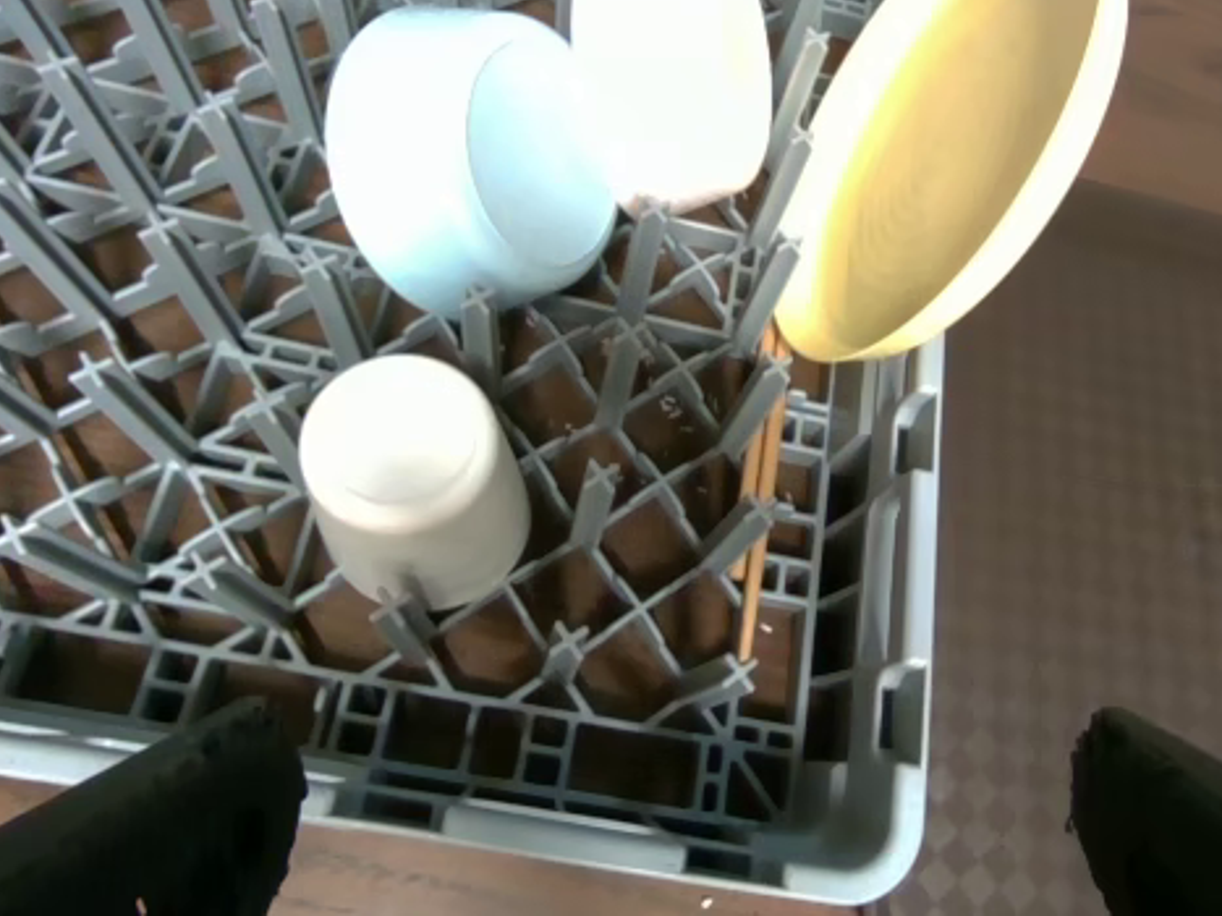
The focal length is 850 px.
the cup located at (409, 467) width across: 5.9 cm
